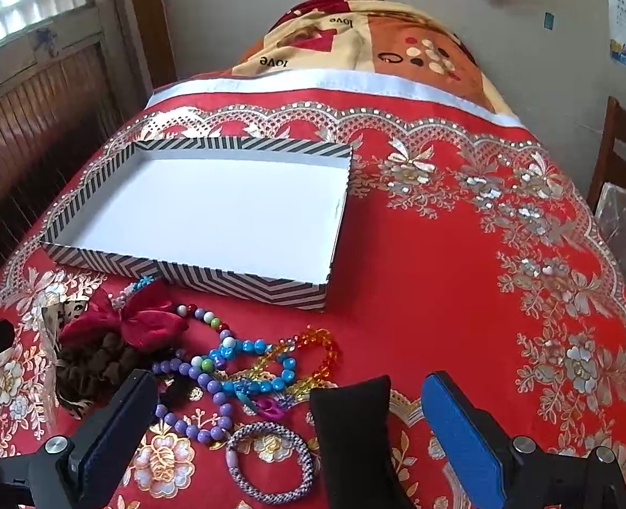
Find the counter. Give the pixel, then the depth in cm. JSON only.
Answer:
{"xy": [470, 288], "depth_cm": 28.9}

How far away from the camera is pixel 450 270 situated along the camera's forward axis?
30.4cm

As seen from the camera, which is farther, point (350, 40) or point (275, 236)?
point (350, 40)

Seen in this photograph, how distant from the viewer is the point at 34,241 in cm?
34.3

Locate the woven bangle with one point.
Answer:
[271,463]

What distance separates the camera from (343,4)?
0.622 m

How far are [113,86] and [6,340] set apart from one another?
0.753 metres

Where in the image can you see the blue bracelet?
(260, 387)

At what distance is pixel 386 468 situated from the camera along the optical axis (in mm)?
162

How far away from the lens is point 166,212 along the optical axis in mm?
362

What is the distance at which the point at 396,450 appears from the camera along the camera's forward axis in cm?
19.2

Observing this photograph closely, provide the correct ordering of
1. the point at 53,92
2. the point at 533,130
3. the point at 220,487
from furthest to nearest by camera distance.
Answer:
the point at 533,130
the point at 53,92
the point at 220,487

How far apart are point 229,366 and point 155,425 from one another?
7.4 centimetres

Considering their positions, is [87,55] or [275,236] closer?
[275,236]

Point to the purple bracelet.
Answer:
(196,417)

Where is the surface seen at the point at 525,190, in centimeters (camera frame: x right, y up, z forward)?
(31.3, 9.9, 40.9)

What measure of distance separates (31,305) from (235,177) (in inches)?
11.70

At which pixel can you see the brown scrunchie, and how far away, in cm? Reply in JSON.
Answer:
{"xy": [94, 366], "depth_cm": 20.3}

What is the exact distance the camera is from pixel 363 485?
0.155 m

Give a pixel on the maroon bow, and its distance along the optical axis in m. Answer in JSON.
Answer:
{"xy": [137, 318], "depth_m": 0.233}

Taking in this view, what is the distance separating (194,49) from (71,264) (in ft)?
2.507

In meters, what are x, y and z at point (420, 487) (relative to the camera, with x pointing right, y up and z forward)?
(0.076, -0.152, 0.172)

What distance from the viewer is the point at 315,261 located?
12.12 inches
